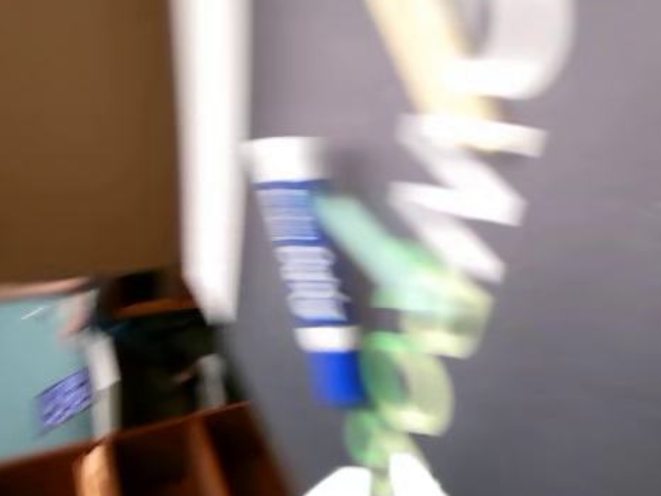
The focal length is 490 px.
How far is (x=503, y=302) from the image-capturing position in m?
0.15

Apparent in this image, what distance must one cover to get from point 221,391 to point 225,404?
0.05 m

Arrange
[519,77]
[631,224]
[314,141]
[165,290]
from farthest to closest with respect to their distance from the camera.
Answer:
[165,290], [314,141], [519,77], [631,224]

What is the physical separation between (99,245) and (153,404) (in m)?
1.57

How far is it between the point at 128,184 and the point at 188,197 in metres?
0.06

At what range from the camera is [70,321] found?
67.18 inches

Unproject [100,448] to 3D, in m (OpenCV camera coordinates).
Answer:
(-0.675, 0.590, 1.507)

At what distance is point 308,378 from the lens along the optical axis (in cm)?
28.4

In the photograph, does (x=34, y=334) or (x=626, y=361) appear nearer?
(x=626, y=361)

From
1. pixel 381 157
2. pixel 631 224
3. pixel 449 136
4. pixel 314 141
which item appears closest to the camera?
pixel 631 224

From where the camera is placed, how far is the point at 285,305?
0.992ft

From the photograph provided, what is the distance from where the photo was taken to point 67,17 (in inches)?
15.76

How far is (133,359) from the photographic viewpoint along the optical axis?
1.82 m

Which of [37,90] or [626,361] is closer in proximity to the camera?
[626,361]

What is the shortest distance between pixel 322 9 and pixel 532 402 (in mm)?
180

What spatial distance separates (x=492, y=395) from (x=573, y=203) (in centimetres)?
7.1

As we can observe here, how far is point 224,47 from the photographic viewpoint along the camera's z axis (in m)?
0.33

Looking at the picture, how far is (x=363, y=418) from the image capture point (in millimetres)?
235

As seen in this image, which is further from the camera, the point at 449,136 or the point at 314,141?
the point at 314,141

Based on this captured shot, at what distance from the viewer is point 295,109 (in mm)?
258

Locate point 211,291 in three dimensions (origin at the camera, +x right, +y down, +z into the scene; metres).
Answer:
(-0.102, 0.037, 0.431)

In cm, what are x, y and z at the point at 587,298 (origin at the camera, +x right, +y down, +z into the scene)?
(6.9, 1.4, 12.9)

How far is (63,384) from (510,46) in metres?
1.96
